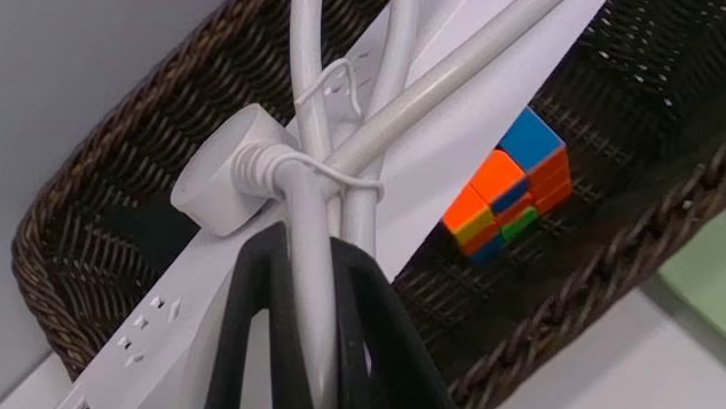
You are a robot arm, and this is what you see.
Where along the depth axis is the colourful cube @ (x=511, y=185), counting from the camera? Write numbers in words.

thirty centimetres

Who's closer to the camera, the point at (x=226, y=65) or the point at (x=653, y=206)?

the point at (x=653, y=206)

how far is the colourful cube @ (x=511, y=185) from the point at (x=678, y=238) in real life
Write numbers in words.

seven centimetres

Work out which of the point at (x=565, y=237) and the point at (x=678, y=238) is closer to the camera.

the point at (x=678, y=238)

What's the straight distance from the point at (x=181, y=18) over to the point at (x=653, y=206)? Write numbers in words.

twenty-one centimetres

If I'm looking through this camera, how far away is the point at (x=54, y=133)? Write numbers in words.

thirty-three centimetres

